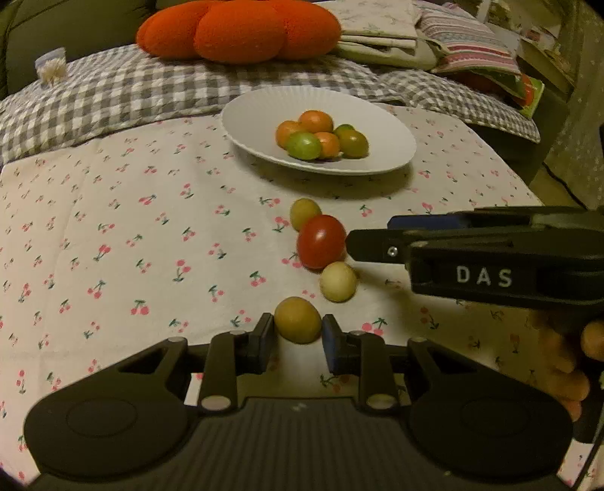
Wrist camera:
- distance from camera to the surface at (222,20): 0.271 m.
- the surface at (402,241) → the surface at (358,155) length: 0.172 m.
- closer: the surface at (272,39) or the surface at (65,203): The surface at (65,203).
